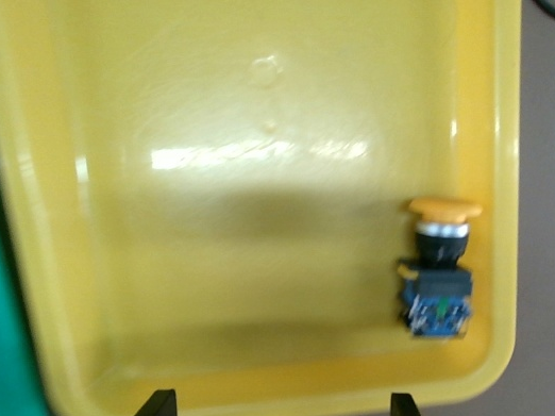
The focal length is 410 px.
how far is the yellow-capped button at pixel x=437, y=267 in front of gripper along the direction its pointing
In inches, please.
~2.9 inches

Which direction and how far sideways to align the fingertips with the yellow-capped button at pixel x=437, y=267 in inches?
3.2 inches right

From the hand camera, give the yellow-capped button at pixel x=437, y=267's vertical offset from the gripper centerline. In inches, please.
1.8 inches up

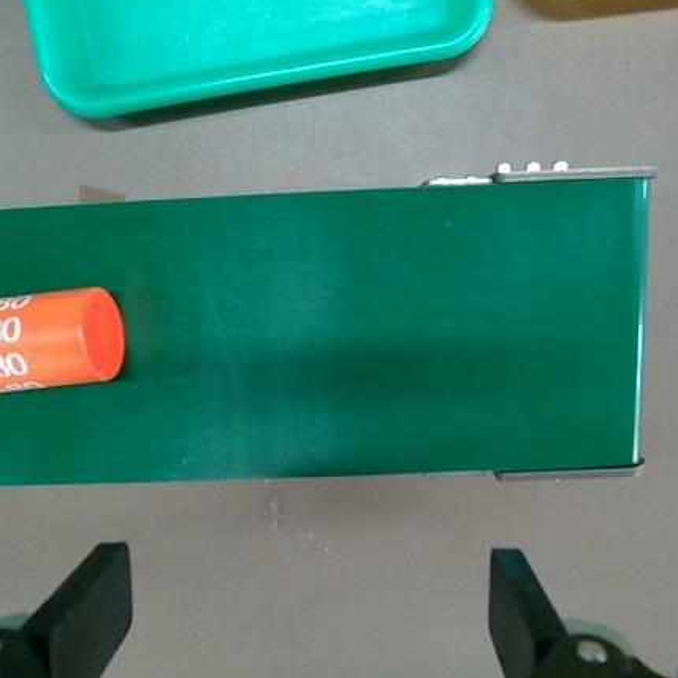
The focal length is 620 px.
how far is the orange cylinder in front of gripper along the direction its pointing
In inches, please.
~4.9 inches

Which direction and how far sideways to align the fingertips with the orange cylinder in inches?
5.6 inches left

From the hand camera, give the orange cylinder's vertical offset from the gripper centerline. In inches, please.
1.8 inches up

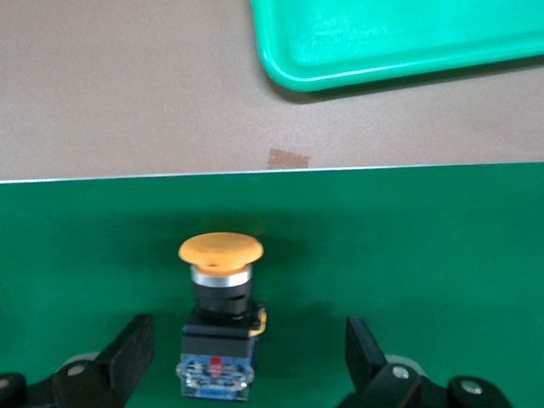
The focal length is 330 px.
Which direction and how far sideways to align the fingertips with the yellow-capped button at pixel x=219, y=255 in inches?
0.6 inches left

From the hand camera, give the yellow-capped button at pixel x=219, y=255's vertical offset from the gripper centerline. In inches, please.
1.5 inches up

